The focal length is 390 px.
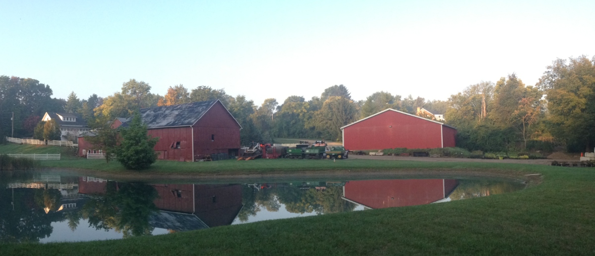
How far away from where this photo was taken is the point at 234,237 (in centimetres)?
842

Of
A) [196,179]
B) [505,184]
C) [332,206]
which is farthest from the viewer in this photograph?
[196,179]

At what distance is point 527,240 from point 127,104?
79.6 metres

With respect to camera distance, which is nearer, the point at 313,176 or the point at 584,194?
the point at 584,194

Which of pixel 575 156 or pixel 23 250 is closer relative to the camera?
pixel 23 250

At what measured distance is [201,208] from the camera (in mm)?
16234

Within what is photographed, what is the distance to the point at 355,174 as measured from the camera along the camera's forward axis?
1089 inches

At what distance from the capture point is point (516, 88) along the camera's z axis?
54.8 metres

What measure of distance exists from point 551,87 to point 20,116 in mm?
92494

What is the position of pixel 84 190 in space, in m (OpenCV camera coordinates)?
(-12.51, 3.70, 22.77)

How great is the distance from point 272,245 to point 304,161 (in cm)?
2642

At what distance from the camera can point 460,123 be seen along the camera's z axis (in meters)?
60.2

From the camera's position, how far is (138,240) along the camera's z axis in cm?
841

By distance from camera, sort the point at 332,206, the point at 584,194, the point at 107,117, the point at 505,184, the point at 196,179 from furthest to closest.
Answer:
the point at 107,117
the point at 196,179
the point at 505,184
the point at 332,206
the point at 584,194

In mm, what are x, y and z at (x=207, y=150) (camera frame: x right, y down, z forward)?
(-9141, 2317, 39375)

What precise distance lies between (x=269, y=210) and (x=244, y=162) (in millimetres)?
18995

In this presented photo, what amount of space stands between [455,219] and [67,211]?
15.1 metres

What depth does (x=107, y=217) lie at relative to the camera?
14672 millimetres

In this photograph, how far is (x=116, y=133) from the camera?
33.8 metres

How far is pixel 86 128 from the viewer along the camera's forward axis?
69562mm

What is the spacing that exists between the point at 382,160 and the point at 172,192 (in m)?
20.1

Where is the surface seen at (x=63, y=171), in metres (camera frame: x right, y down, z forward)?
(-21.53, 4.01, 35.62)

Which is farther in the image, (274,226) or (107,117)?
(107,117)
